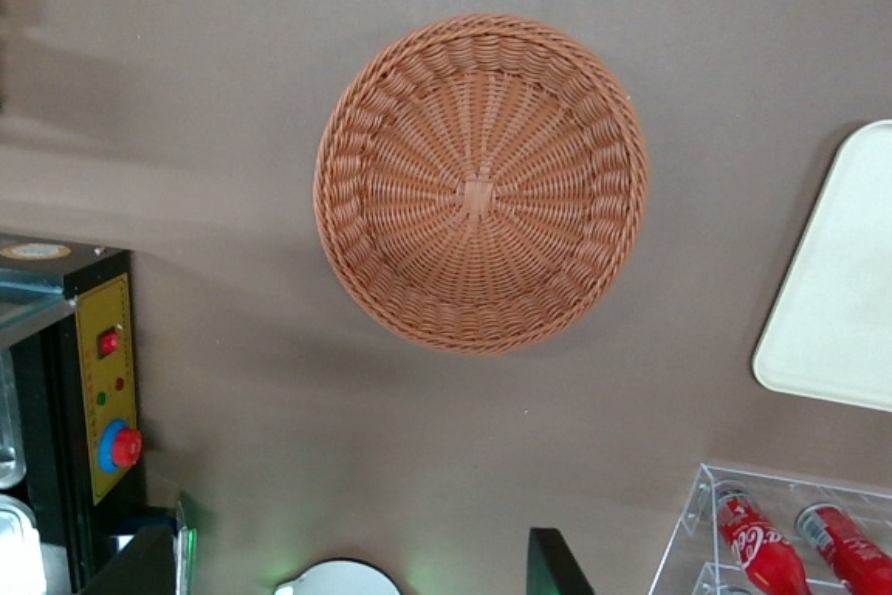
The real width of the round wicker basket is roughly 28.6 centimetres.
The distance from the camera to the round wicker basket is 56.9 centimetres.
